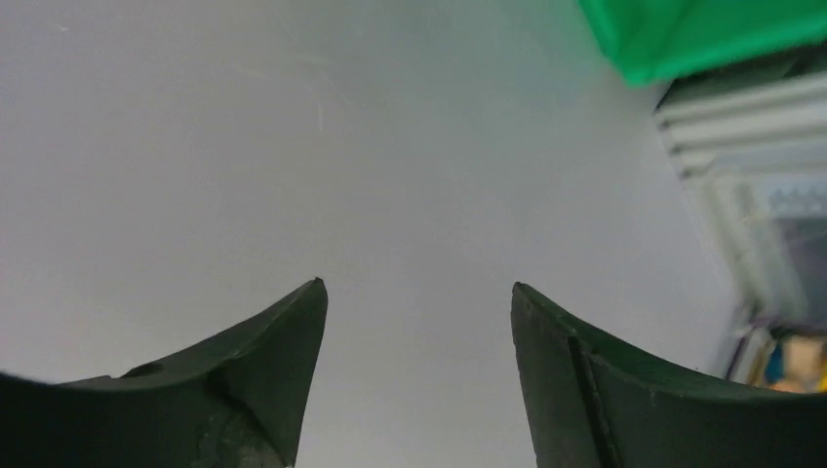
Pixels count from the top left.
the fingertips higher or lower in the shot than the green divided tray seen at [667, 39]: lower
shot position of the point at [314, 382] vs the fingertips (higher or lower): lower
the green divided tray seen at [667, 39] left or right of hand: right
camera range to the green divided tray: 274 mm
